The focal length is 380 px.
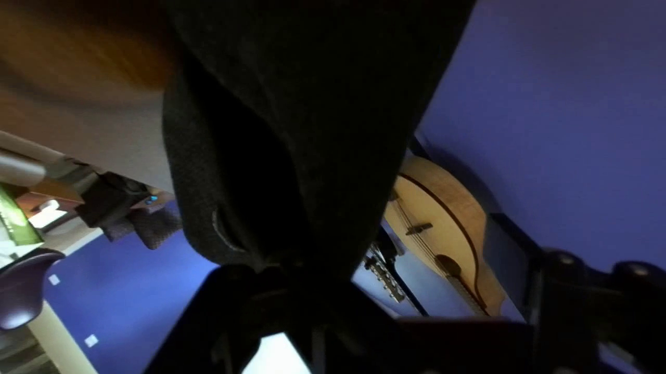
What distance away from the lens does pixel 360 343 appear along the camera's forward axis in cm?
8.0

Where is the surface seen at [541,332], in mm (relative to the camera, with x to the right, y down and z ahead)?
(43, 30, 81)

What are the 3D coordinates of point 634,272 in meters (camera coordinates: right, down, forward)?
(0.087, 0.025, 0.112)

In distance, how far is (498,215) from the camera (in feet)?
0.509

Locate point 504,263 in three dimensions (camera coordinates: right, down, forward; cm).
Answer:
(6.4, 2.9, 14.6)

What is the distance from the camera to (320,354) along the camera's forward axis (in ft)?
0.337

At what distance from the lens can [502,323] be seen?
0.092 meters

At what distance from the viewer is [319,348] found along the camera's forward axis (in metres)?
0.102

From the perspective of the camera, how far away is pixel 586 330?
0.272ft

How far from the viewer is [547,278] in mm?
104

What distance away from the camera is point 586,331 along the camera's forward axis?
3.24 inches

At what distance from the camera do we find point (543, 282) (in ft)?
0.333
